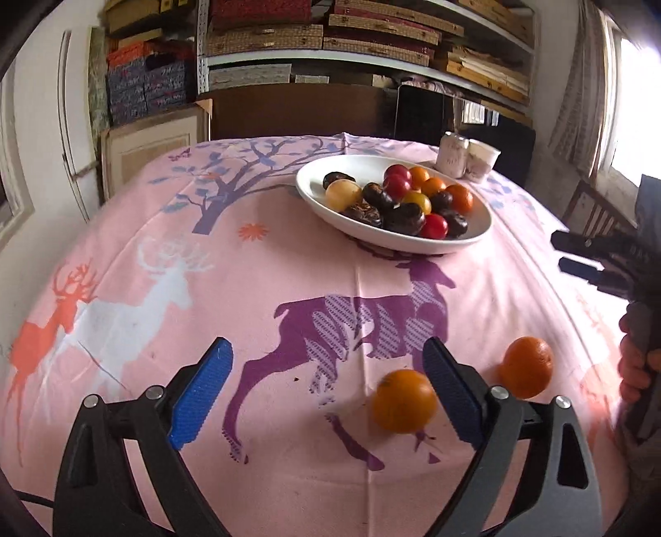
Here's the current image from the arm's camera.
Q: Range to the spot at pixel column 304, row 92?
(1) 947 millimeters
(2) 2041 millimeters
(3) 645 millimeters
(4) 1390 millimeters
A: 1
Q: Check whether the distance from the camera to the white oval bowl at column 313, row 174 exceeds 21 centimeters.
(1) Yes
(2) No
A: 1
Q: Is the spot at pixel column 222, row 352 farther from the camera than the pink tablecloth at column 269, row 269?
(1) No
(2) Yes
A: 1
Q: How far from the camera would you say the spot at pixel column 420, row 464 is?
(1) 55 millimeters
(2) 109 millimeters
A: 2
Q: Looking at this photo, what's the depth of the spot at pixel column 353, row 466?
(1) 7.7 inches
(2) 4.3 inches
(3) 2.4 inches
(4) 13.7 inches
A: 2
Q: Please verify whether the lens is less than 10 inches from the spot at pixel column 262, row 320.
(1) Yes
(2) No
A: 1
